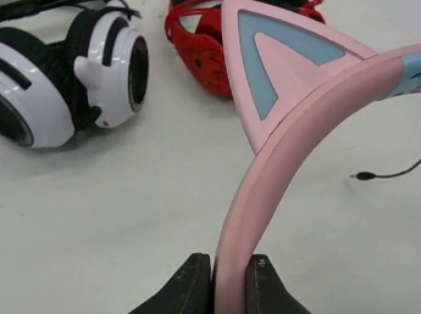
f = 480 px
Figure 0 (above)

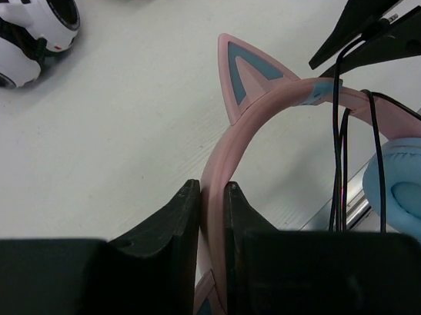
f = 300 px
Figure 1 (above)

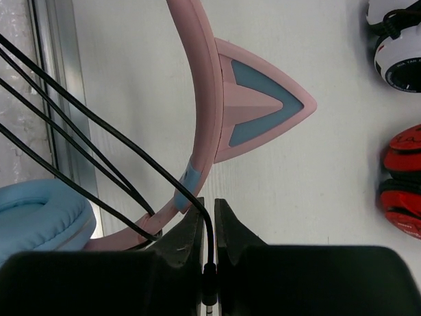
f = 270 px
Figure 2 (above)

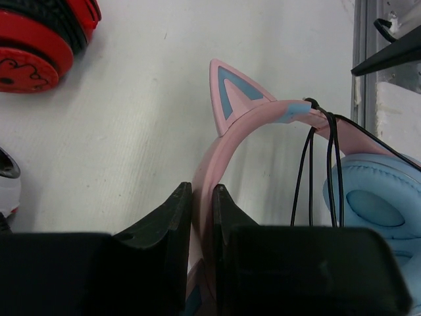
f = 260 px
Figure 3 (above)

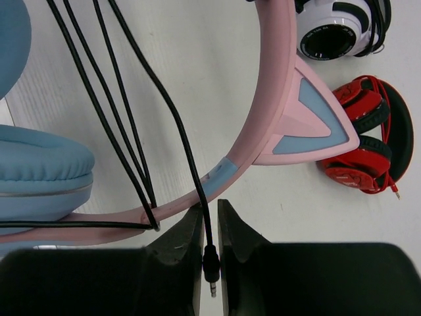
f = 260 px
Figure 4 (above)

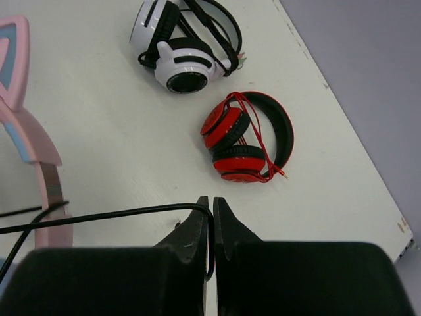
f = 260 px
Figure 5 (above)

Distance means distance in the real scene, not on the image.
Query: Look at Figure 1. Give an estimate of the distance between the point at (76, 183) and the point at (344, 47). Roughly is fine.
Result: About 304 millimeters
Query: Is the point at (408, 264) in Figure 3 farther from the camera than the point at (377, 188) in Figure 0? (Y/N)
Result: N
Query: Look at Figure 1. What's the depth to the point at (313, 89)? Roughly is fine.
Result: About 169 millimeters
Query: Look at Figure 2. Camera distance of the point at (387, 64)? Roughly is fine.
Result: About 303 millimeters
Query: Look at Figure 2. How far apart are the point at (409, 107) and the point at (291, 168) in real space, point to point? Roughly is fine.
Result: About 193 millimeters
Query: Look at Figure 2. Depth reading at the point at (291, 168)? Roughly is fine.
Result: About 329 millimeters
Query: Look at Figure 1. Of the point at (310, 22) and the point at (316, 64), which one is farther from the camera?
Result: The point at (310, 22)
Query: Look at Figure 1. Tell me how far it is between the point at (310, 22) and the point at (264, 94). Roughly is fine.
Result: About 279 millimeters
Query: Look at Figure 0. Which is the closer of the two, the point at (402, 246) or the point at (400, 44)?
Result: The point at (402, 246)
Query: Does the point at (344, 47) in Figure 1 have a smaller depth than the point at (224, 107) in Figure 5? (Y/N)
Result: Y
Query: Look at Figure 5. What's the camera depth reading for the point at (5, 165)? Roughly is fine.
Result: About 354 millimeters
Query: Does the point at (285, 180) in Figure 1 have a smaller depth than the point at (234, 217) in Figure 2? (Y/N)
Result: N
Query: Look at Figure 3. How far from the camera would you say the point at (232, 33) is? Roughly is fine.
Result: About 337 millimeters
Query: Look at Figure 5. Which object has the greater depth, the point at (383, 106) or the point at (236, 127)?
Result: The point at (383, 106)
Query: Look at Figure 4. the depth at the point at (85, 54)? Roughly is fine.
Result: About 278 millimeters
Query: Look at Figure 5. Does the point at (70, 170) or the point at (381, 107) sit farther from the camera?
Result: The point at (381, 107)
